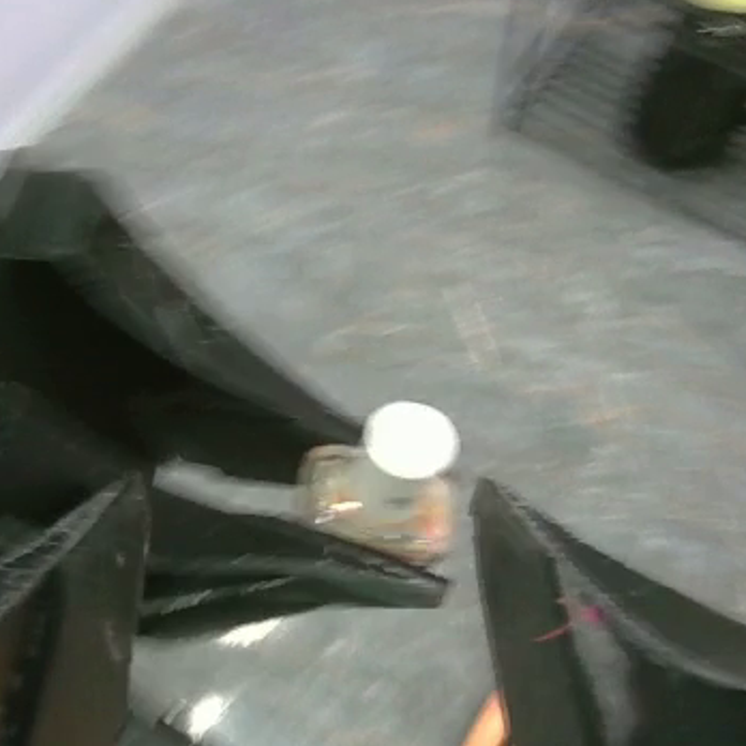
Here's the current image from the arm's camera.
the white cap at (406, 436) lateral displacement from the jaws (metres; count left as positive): -0.018
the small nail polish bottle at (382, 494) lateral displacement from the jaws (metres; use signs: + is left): -0.015
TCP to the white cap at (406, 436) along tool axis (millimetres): 13
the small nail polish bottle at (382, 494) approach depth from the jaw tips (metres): 0.014
